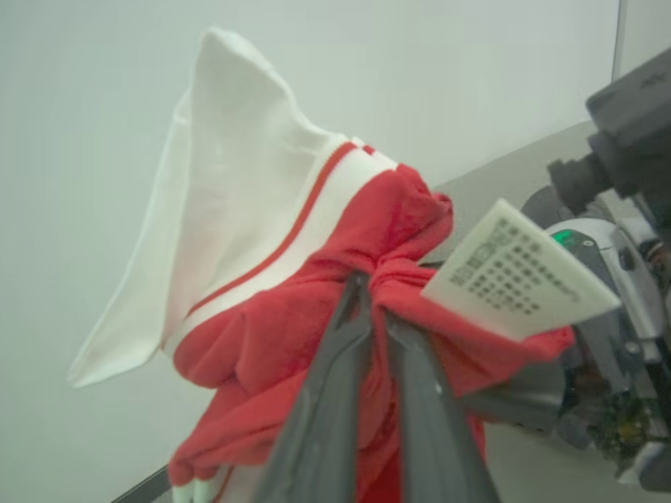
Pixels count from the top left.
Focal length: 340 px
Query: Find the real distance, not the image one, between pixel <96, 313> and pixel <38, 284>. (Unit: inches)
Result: About 3.0 in, straight-line.
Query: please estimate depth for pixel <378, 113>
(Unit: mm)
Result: I'd say 708 mm.
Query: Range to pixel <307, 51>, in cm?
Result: Pixel <307, 51> sits about 58.7 cm away.
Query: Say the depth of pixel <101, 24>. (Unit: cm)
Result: Looks like 43.3 cm.
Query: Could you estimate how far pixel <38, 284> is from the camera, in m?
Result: 0.464 m or so.
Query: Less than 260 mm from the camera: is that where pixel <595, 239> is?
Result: Yes.
